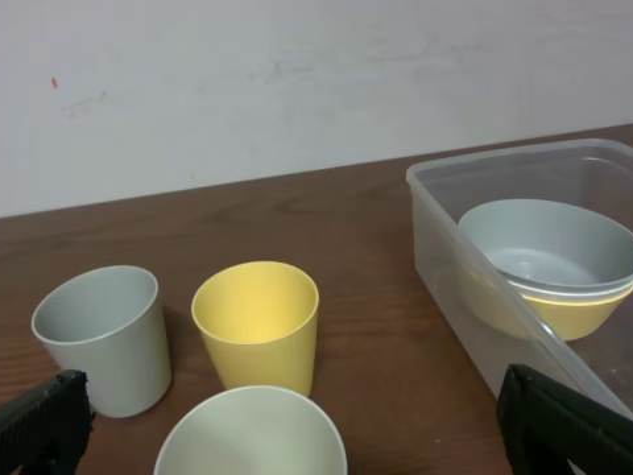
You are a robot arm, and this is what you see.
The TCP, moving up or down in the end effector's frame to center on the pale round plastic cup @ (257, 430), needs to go 4.2 inches down.
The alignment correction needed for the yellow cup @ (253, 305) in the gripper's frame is 0.9 inches left and 4.0 inches down.
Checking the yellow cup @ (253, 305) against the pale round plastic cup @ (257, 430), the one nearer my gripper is the pale round plastic cup.
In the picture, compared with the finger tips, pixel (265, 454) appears lower.
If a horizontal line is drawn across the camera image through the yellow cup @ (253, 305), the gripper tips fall below it.
